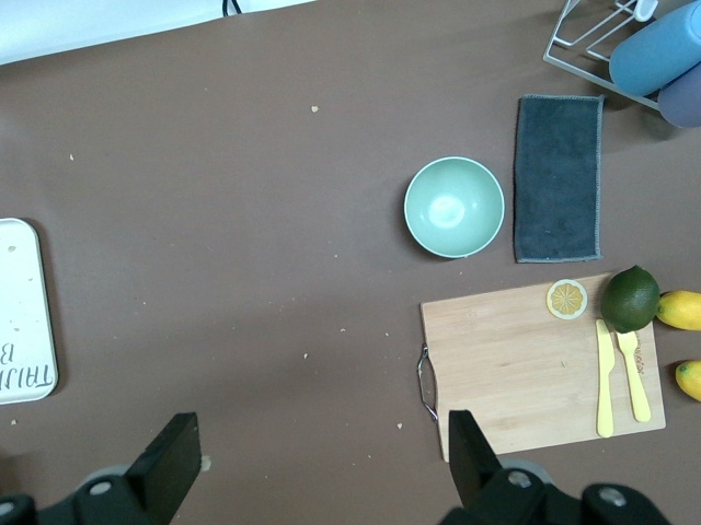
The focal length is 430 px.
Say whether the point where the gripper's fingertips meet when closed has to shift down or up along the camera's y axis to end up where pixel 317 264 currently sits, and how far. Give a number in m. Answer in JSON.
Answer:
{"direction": "up", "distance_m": 0.060}

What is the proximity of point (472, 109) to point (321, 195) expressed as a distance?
0.814ft

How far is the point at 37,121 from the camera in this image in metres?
0.60

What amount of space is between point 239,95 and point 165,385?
0.43 metres

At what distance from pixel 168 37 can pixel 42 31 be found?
0.17 metres

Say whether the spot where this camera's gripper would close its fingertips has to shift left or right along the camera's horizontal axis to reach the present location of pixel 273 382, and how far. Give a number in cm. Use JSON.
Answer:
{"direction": "left", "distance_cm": 10.5}

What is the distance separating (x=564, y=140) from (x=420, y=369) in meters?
0.39

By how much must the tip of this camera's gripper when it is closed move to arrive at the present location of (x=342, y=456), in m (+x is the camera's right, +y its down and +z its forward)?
(-0.005, 0.225, 0.459)

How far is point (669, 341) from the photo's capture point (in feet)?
2.02

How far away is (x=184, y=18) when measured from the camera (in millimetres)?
594

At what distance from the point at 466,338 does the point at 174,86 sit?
55.0cm

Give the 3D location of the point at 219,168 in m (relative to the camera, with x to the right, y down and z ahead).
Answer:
(-0.191, -0.136, 0.606)

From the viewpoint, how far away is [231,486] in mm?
625

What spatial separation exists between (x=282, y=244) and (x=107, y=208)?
0.845 ft

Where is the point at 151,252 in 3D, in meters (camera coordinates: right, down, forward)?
(-0.291, -0.017, 0.610)

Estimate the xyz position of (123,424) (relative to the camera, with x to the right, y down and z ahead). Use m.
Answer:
(-0.339, 0.238, 0.620)

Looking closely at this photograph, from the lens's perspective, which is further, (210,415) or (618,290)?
(210,415)

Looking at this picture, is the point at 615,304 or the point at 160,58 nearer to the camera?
the point at 615,304

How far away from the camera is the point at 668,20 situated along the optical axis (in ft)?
1.59

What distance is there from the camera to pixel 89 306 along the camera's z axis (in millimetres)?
613

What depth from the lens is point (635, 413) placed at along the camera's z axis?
24.04 inches

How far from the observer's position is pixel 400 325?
24.21 inches

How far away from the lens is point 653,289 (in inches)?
21.45

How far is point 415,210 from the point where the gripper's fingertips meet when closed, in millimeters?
456

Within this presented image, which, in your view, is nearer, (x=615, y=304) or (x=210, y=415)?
(x=615, y=304)
